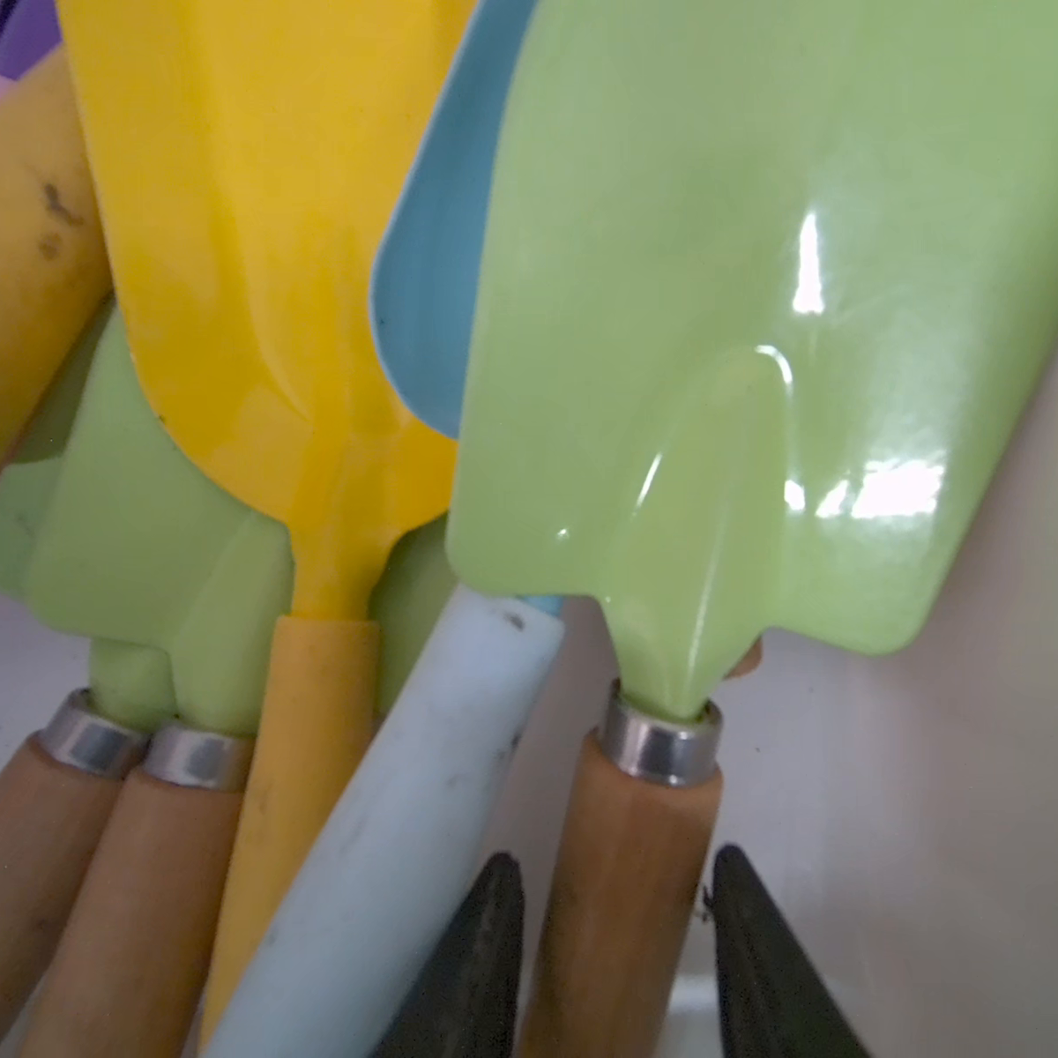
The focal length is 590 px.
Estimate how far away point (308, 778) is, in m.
0.09
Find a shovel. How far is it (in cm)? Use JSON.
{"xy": [798, 196], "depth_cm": 6.4}
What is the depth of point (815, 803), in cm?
11.4
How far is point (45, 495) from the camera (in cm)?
10.1
